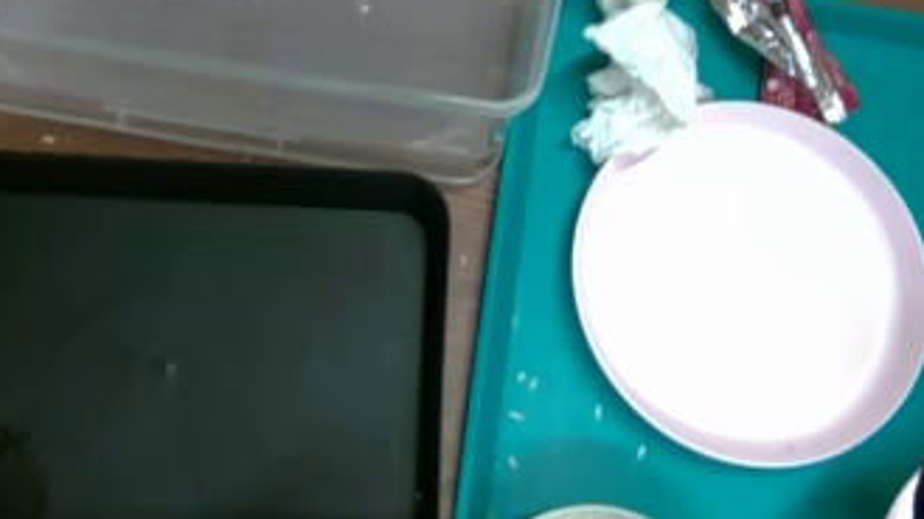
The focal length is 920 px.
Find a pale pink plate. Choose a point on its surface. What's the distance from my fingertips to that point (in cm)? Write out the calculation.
Where the fingertips would meet: at (473, 476), depth ≈ 9.5 cm
Pale pink plate: at (751, 262), depth ≈ 48.0 cm
Forward = object depth - fingertip depth = 48.0 - 9.5 = 38.5 cm
Right of the fingertips ≈ 14.2 cm
Down from the fingertips ≈ 2.3 cm
Total distance = sqrt(forward^2 + right^2 + down^2) = sqrt(38.5^2 + 14.2^2 + 2.3^2) = 41.1 cm
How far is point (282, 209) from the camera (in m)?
0.471
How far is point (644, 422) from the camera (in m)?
0.450
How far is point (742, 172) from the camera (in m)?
0.495
